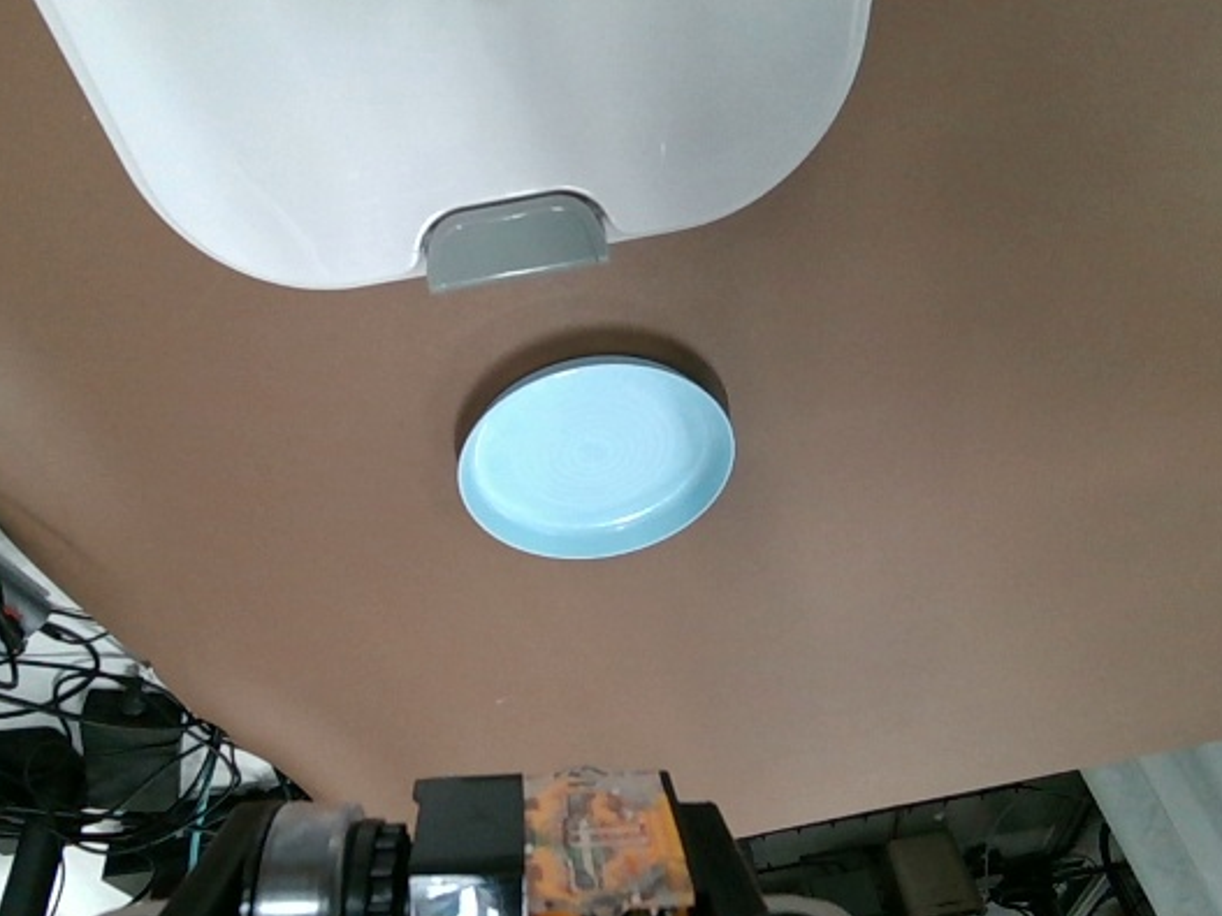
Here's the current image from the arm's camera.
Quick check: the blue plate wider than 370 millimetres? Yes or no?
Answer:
No.
